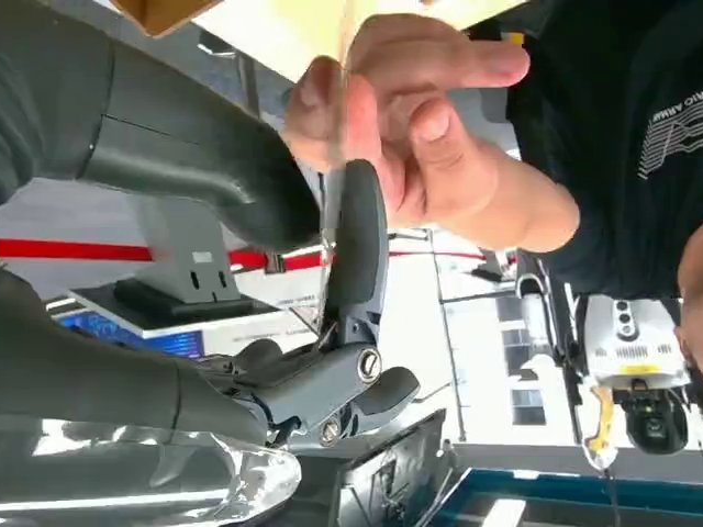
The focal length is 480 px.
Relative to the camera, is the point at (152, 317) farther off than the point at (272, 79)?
No
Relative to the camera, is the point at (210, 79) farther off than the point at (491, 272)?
No
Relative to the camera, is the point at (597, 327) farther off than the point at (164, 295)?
Yes
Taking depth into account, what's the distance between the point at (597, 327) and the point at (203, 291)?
4.0 ft
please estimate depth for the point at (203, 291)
3.9 ft
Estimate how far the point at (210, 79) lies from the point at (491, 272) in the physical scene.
7.3 ft
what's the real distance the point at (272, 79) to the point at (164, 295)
4.3 ft
